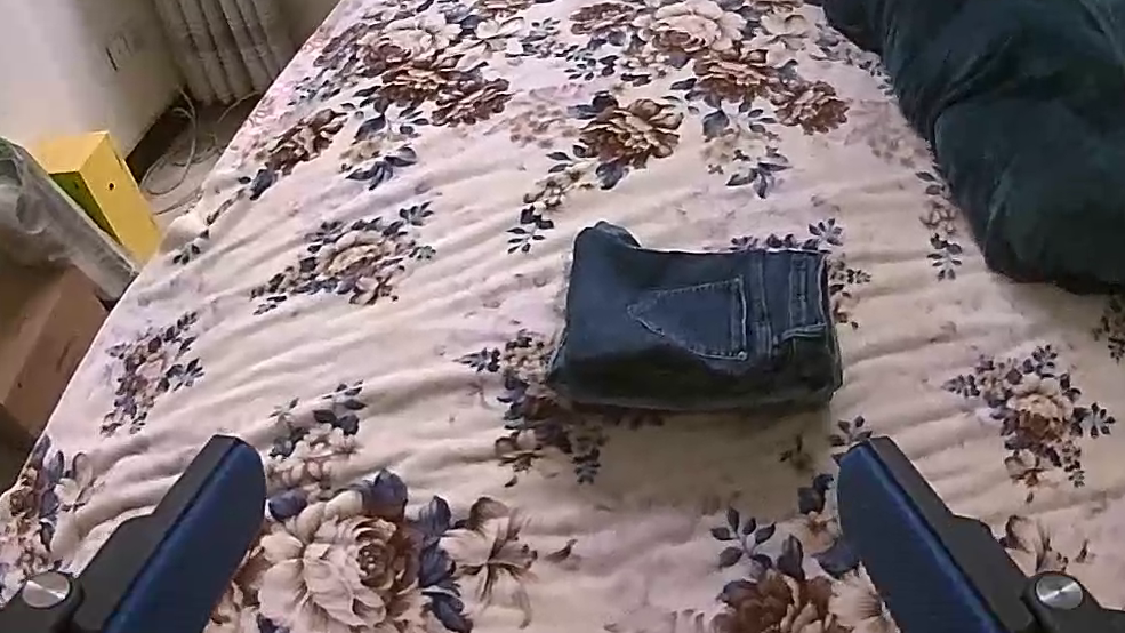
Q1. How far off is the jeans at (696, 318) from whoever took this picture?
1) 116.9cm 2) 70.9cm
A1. 2)

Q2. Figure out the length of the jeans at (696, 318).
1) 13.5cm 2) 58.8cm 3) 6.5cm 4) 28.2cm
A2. 4)

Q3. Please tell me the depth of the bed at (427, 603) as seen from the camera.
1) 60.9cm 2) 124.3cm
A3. 1)

